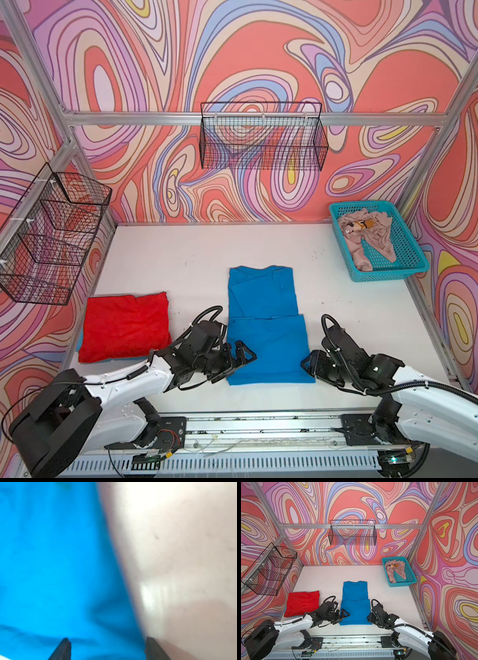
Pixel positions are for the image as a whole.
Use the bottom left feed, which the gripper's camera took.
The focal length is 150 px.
the move, not forward, that aims the claw at the blue cloth at (29, 542)? Round it.
=> left 6cm, up 5cm
How far into the scene is the blue cloth at (29, 542), counting from the camera? Round it.
=> 11cm
